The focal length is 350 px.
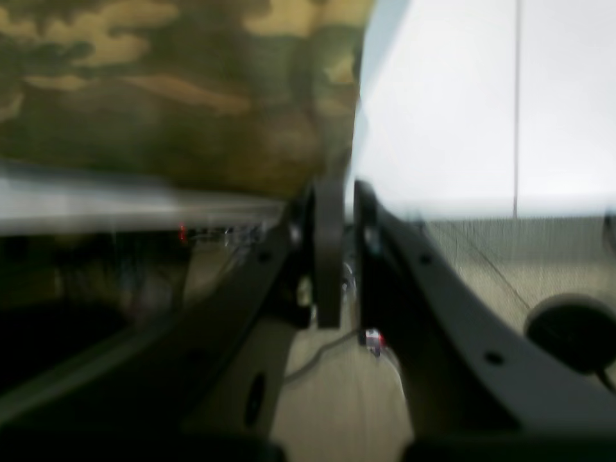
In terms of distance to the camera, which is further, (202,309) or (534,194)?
(534,194)

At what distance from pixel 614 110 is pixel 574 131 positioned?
18 millimetres

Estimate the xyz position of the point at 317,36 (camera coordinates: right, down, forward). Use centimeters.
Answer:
(0.5, -10.0, 18.2)

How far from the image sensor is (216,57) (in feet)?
0.66

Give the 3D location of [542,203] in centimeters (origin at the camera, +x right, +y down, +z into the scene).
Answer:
(11.5, -1.3, 16.2)

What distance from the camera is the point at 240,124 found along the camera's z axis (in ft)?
0.66

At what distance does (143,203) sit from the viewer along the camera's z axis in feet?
0.80

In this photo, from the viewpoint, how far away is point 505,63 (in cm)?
15.6

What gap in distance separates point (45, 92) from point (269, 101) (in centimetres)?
15.2

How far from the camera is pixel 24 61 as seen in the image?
0.24 metres

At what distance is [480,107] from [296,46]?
9.9 cm

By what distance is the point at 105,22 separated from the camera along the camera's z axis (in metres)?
0.22

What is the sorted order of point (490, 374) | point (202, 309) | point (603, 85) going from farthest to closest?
point (603, 85), point (202, 309), point (490, 374)

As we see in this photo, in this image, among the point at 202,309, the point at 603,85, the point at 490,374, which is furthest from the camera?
the point at 603,85

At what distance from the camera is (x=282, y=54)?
189mm

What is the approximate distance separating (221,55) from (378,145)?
3.95 inches

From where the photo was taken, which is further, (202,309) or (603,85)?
(603,85)

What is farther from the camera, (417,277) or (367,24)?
(367,24)

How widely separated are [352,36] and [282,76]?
4.2 centimetres

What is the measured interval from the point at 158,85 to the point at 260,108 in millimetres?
64

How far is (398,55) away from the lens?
6.77 inches

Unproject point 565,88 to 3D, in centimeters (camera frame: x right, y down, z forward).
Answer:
(11.8, -6.6, 14.9)

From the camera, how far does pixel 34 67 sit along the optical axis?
0.24 m
